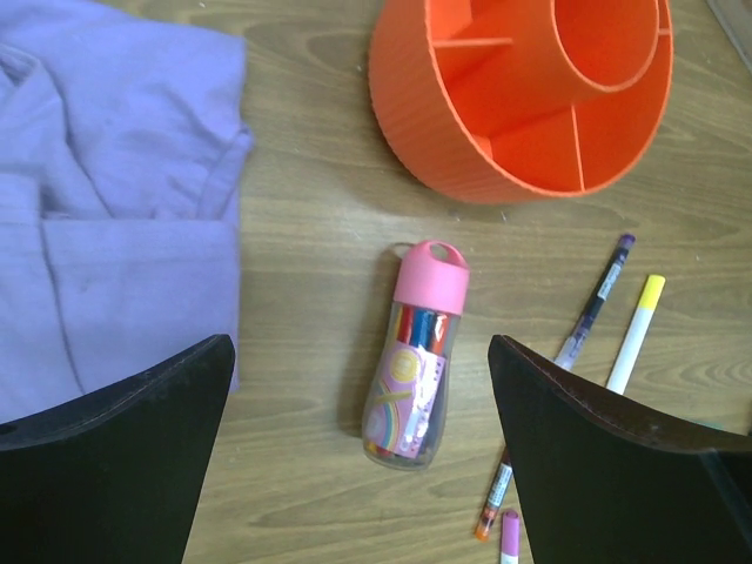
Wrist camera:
Q1. What's the range from the camera to the purple cloth at column 126, row 138? Reply in plain English.
A1. Maybe 0.207 meters.

Q2. How far away does the orange tub at column 510, row 100 sit from the point where this was shot? Reply in plain English.
A2. About 0.231 meters.

Q3. how much left or right till im lined up with the orange tub at column 510, row 100
Reply in plain English.
A3. Estimate: 0.073 meters to the right.

Q4. In this wrist-cam shot, is the purple cloth at column 126, row 138 right of the fingers?
A4. Nope.

